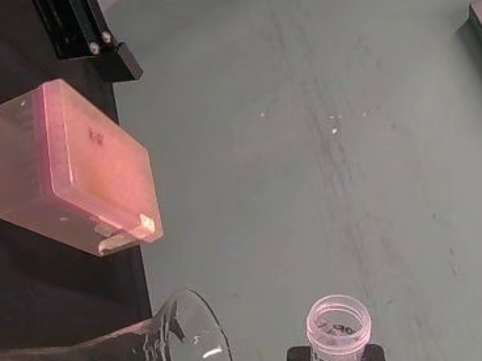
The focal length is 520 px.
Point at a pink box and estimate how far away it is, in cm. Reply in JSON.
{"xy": [71, 175], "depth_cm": 30.7}
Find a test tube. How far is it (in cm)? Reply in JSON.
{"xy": [339, 322], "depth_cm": 14.9}
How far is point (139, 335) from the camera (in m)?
0.143
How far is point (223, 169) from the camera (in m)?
0.883
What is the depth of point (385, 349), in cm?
73.2
